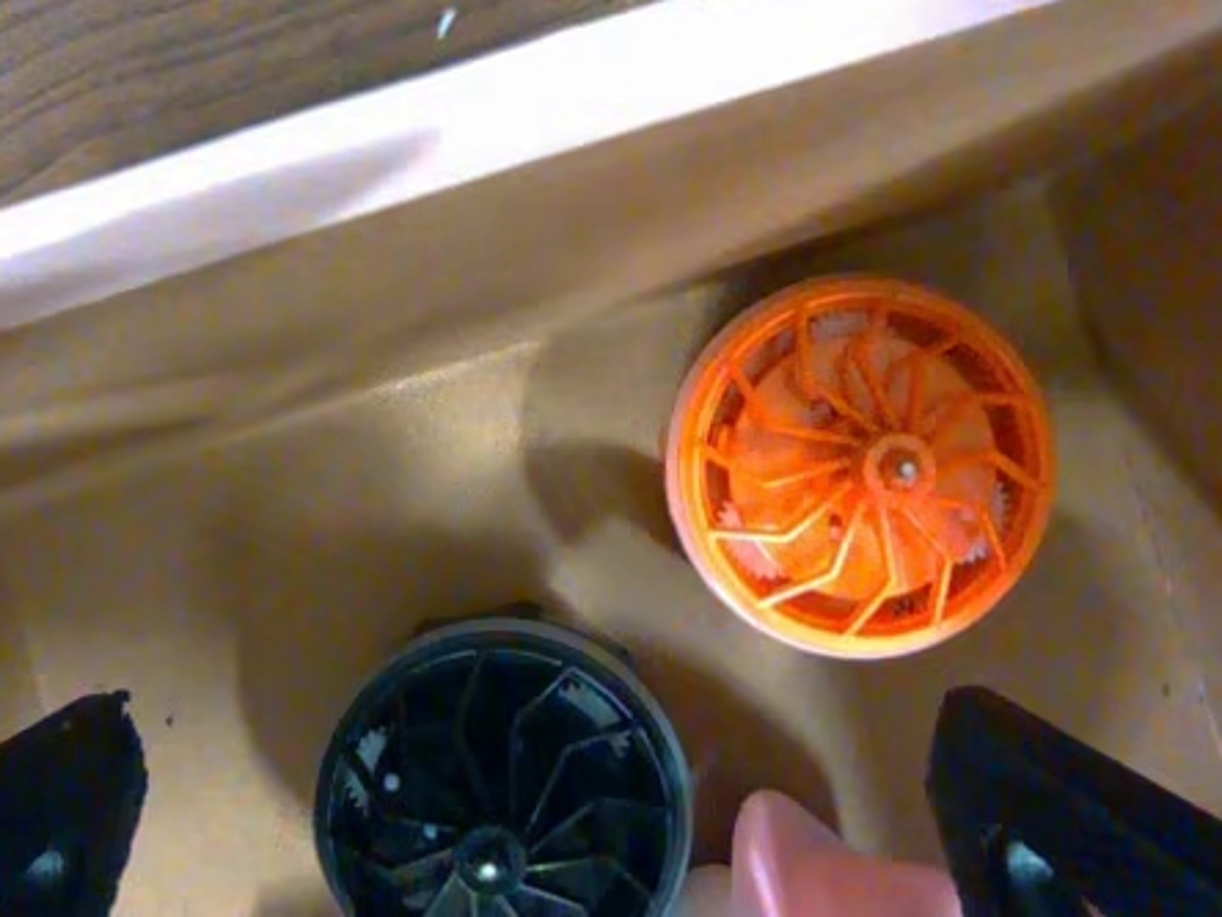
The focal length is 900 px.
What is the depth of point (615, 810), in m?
0.118
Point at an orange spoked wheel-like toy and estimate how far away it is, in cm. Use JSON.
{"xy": [860, 436], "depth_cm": 12.0}
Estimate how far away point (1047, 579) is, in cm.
14.2
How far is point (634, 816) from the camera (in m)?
0.119
